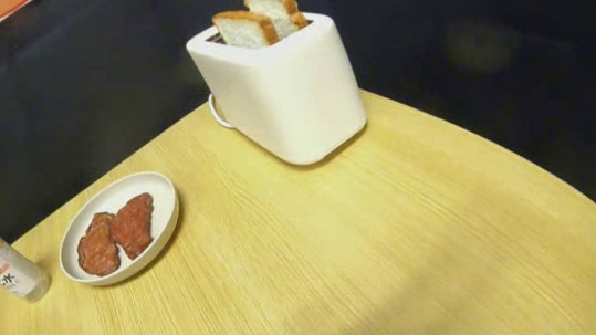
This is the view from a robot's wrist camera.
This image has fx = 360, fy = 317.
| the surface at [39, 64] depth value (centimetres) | 45.1 |
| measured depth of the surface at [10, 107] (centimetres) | 44.8 |
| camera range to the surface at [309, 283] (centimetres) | 30.4 |
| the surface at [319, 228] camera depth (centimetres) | 34.8 |
